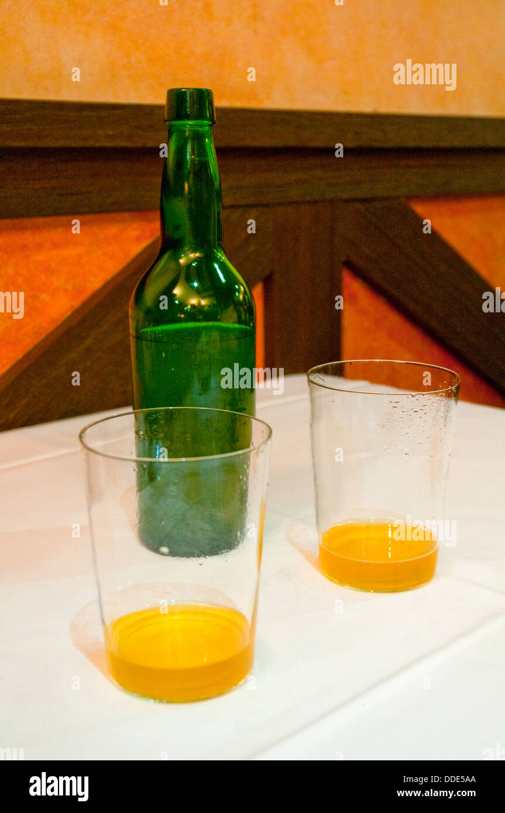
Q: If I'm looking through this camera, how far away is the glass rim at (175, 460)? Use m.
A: 0.58 metres
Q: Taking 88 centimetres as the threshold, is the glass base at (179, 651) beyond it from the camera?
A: no
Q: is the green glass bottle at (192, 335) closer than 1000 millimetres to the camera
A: yes
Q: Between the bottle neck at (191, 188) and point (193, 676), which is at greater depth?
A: the bottle neck at (191, 188)
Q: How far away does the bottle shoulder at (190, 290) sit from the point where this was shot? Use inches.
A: 30 inches
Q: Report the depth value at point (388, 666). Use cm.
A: 63 centimetres
